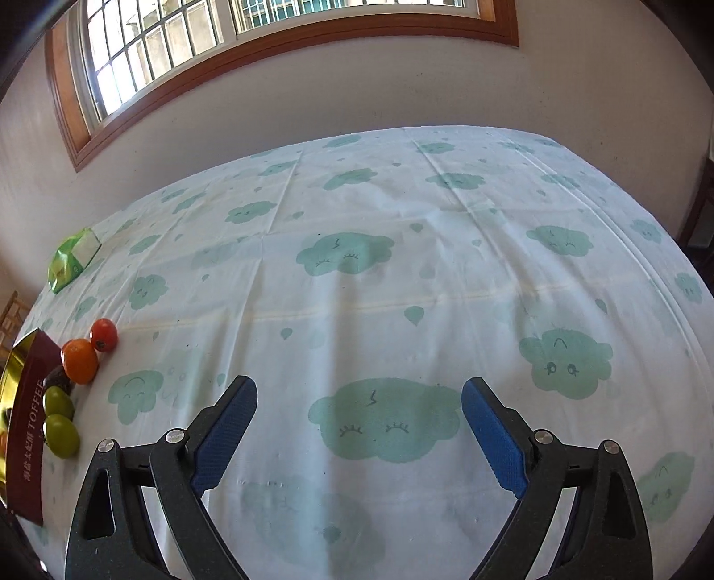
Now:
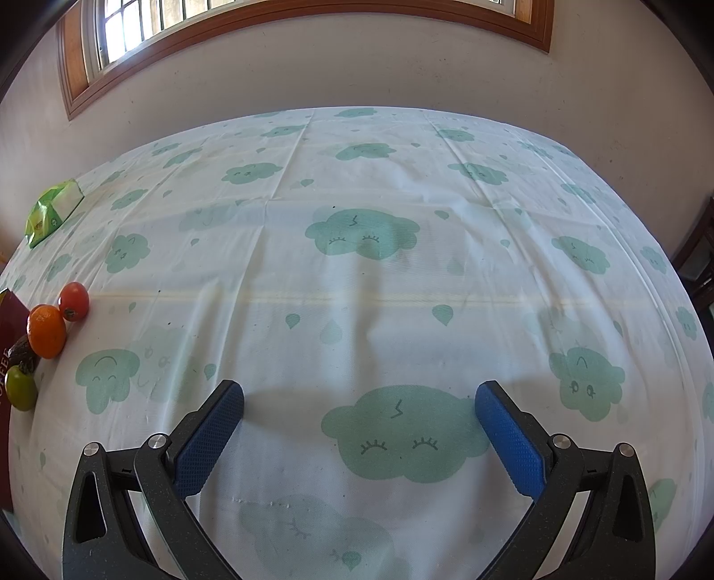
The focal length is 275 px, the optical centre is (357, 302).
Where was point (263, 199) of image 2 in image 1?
[260, 235]
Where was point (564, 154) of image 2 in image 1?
[548, 145]
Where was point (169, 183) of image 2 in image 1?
[179, 228]
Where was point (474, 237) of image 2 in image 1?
[446, 242]
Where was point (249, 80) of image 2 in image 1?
[243, 121]
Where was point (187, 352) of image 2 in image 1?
[202, 366]
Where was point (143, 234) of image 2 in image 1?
[161, 274]
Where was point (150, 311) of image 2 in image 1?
[171, 337]
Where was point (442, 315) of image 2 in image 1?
[412, 315]
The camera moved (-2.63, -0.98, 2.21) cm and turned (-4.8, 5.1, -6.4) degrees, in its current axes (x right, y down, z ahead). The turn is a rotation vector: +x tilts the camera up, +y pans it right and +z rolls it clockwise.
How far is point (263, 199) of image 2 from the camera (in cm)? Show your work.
In image 1: (260, 235)
Lens distortion: too large to triangulate
Depth ≈ 20.6 cm
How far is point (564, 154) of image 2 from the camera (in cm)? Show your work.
In image 1: (548, 145)
Lens distortion: too large to triangulate
Depth ≈ 34.0 cm
